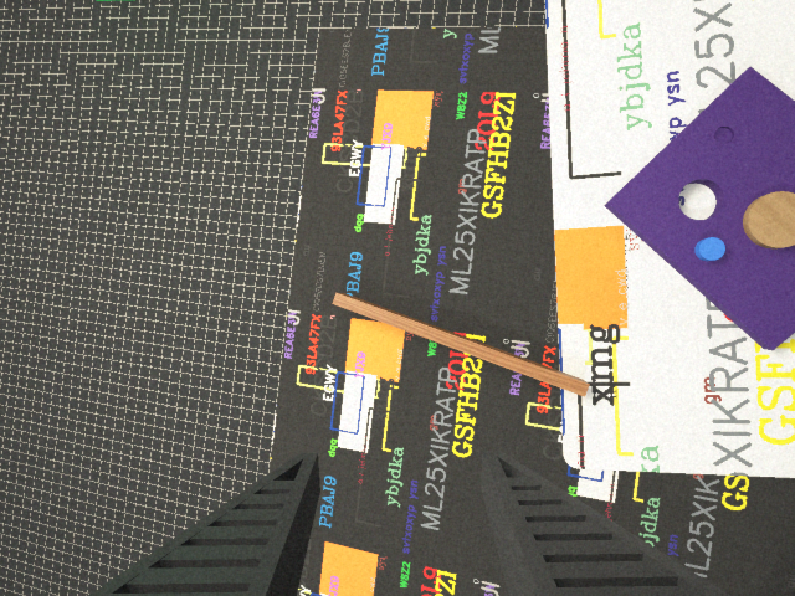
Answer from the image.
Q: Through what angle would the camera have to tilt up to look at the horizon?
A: 78 degrees
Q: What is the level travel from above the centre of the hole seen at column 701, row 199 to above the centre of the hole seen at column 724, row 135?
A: 56 millimeters
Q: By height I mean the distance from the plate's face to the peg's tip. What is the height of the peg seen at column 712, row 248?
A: 8 millimeters
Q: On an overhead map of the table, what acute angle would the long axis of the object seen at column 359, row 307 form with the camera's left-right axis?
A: 19 degrees
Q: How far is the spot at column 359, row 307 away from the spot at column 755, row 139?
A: 369 millimeters
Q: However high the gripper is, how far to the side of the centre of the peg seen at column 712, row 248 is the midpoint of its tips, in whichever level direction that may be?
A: 220 millimeters
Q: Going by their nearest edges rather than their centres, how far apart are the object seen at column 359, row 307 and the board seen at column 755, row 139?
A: 125 millimeters
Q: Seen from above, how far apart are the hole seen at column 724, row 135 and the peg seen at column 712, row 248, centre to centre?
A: 98 millimeters
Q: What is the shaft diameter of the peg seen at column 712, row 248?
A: 19 millimeters
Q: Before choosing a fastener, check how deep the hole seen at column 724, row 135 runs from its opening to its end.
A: 3 millimeters
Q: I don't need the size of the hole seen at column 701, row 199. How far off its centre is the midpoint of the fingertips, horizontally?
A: 236 millimeters
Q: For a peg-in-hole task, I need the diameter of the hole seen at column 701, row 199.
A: 35 millimeters
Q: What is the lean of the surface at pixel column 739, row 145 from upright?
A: 90 degrees
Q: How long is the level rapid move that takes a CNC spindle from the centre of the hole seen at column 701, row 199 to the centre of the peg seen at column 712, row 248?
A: 43 millimeters
